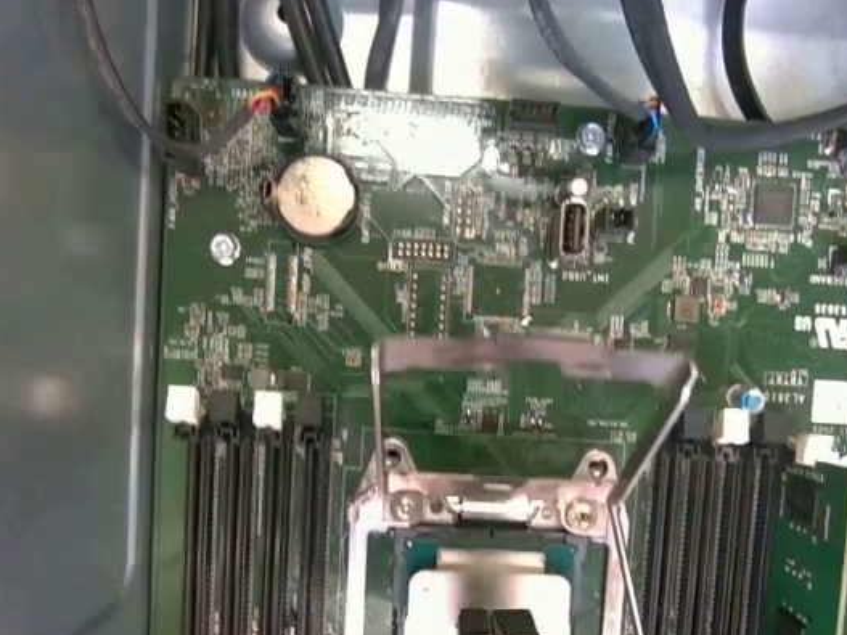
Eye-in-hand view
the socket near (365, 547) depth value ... 17 cm
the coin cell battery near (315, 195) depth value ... 16 cm
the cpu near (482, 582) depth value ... 16 cm
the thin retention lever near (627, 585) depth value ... 18 cm
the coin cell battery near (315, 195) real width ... 2 cm
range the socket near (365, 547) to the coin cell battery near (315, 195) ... 9 cm
